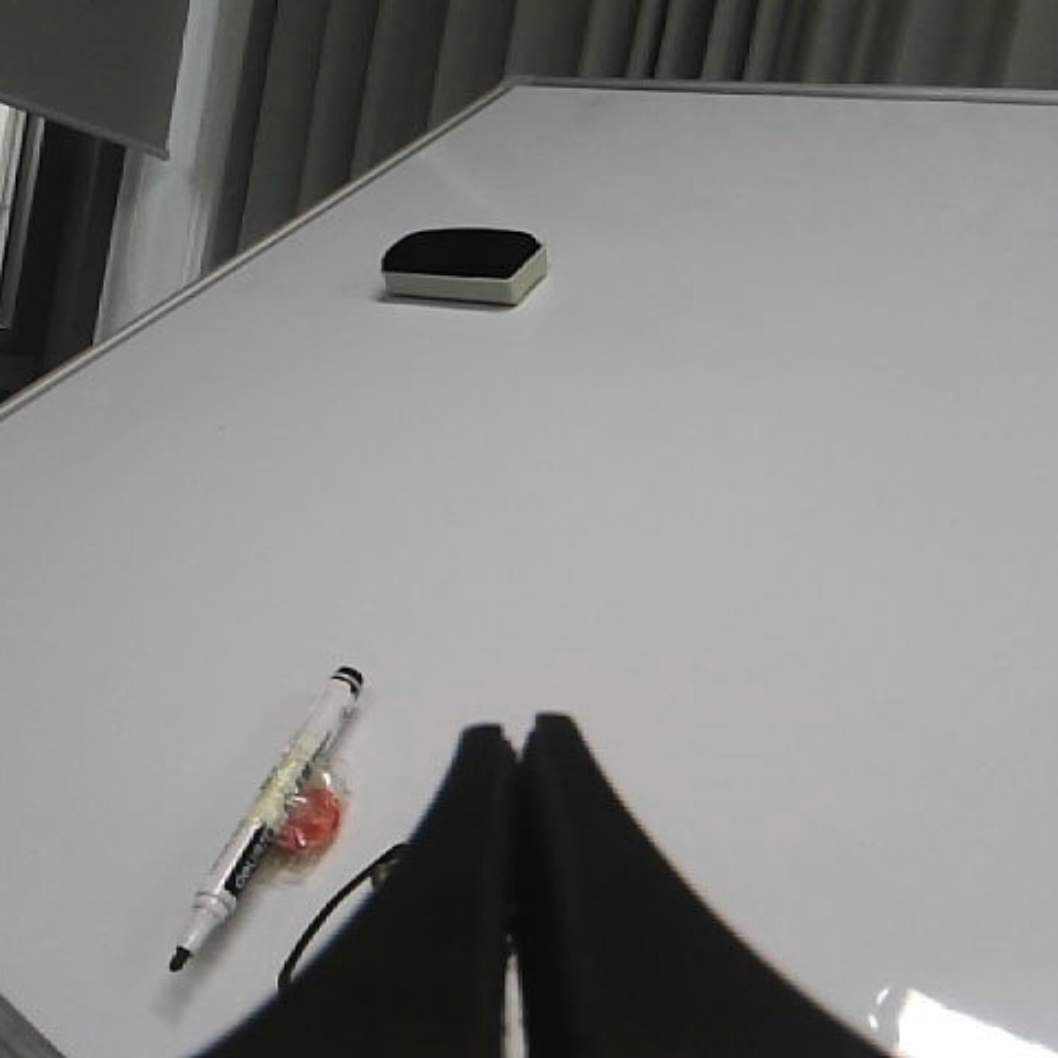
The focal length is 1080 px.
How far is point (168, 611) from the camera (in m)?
0.546
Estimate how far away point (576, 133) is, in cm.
86.2
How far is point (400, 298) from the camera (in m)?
0.728
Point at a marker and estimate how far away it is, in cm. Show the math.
Position in the image: (217, 898)
Edges: (172, 970), (355, 671)
Size in the image = sqrt((355 - 172)^2 + (970 - 671)^2) = 351 px
Physical size ≈ 13.4 cm
Distance = focal length * physical size / size in the image = 1080 * 13.4 / 351 = 41.2 cm
